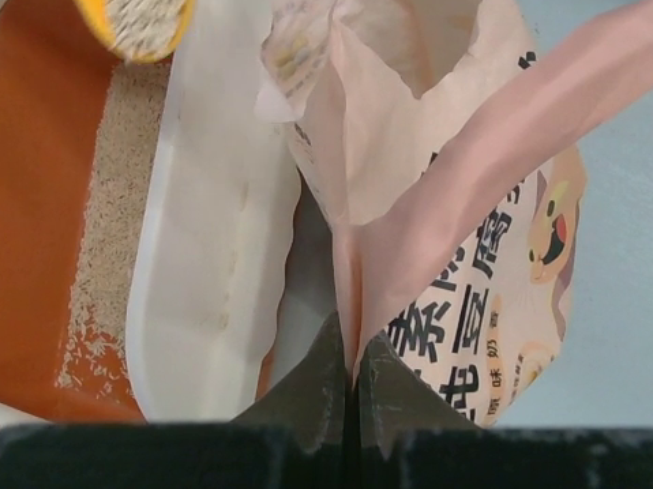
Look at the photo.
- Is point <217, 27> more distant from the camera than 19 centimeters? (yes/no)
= Yes.
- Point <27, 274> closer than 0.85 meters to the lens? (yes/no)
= Yes.
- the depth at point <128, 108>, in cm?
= 49.4
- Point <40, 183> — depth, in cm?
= 46.7
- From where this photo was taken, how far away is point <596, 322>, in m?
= 0.337
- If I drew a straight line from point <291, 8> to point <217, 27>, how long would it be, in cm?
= 11.5
